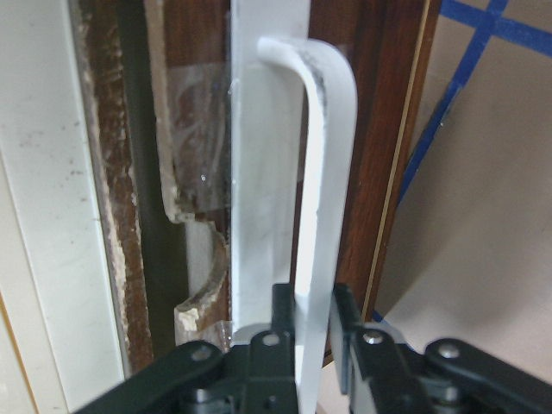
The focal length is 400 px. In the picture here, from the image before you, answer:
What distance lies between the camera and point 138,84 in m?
0.141

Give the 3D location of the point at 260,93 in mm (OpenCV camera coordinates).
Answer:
(-8, -37, 135)

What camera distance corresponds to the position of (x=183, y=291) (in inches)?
7.60

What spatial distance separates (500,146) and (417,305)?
138 millimetres

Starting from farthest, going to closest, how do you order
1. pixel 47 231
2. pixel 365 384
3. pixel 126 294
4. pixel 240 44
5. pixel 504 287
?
1. pixel 504 287
2. pixel 126 294
3. pixel 47 231
4. pixel 240 44
5. pixel 365 384

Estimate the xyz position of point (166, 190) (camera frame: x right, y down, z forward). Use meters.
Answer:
(-0.040, -0.005, 0.139)

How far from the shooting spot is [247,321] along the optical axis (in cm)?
17.0

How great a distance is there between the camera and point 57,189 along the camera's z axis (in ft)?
0.478

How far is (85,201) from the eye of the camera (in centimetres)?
15.4

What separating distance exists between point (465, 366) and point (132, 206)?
0.126 m

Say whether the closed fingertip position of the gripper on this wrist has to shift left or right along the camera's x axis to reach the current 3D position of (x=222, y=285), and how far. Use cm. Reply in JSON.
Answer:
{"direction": "left", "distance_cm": 3.6}

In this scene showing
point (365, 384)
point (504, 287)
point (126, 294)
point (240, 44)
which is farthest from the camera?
point (504, 287)

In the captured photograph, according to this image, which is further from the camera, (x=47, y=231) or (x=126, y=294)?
(x=126, y=294)

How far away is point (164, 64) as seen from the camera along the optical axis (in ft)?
0.404

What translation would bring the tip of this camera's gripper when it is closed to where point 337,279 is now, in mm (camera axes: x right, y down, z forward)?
(28, 14, 129)

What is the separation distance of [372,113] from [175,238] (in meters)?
0.136

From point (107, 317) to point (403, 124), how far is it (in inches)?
8.08

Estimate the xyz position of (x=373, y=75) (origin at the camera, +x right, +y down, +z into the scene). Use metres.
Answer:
(0.050, -0.073, 0.225)

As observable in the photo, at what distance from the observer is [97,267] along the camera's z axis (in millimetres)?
168

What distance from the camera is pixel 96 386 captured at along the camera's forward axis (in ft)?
0.632

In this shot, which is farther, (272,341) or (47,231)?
(47,231)

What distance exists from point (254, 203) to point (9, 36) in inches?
3.61

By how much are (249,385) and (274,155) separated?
0.083 meters

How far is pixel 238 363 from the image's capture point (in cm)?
10.3

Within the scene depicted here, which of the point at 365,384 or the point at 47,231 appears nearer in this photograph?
the point at 365,384

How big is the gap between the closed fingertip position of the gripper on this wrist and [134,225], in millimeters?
78

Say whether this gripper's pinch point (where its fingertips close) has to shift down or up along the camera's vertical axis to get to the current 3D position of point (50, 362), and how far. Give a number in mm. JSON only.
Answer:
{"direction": "down", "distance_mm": 29}
